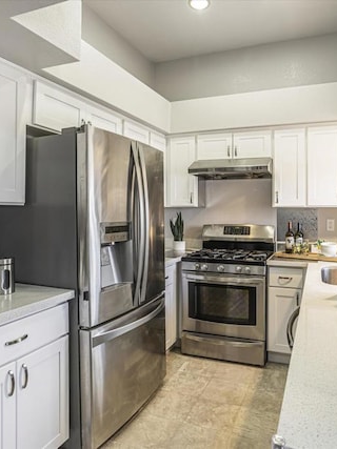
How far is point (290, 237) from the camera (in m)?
3.336
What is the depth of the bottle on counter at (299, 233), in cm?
336.5
